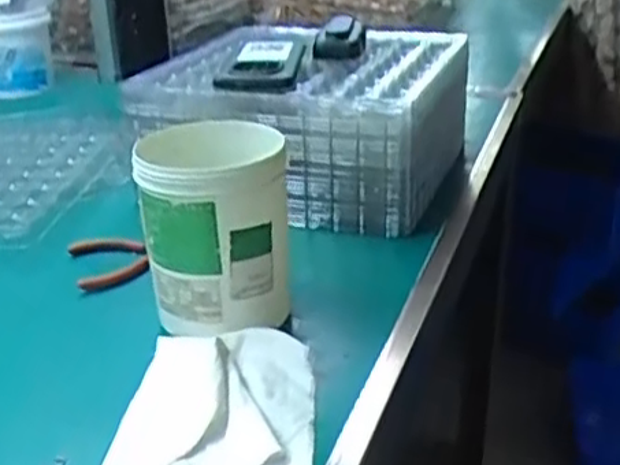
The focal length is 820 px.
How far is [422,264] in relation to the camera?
720 millimetres

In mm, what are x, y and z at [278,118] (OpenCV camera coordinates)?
(-28, -101, 721)

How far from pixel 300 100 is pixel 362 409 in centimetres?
30.8

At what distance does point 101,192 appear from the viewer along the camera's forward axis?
839 millimetres

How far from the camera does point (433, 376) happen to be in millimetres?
1295

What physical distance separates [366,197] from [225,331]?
0.681 feet

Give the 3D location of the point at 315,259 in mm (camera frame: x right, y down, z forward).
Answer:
(5, 24, 742)

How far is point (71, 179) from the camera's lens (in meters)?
0.814

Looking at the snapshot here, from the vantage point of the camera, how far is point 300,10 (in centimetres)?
138.4

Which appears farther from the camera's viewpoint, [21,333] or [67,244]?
[67,244]

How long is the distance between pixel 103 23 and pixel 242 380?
77.3cm

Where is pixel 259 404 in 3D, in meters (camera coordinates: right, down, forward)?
(-0.032, 0.108, 0.514)

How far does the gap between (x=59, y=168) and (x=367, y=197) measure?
33.3cm

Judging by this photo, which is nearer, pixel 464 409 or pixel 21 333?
pixel 21 333

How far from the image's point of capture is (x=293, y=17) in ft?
4.581

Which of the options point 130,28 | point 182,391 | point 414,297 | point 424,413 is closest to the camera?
point 182,391

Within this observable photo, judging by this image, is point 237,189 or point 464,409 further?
point 464,409

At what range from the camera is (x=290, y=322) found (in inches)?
23.97

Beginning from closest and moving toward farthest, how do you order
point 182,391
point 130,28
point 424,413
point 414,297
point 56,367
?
point 182,391 < point 56,367 < point 414,297 < point 130,28 < point 424,413

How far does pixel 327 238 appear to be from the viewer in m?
0.742

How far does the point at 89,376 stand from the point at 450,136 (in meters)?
0.464

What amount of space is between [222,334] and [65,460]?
139 mm

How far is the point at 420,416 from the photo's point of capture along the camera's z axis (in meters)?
1.313
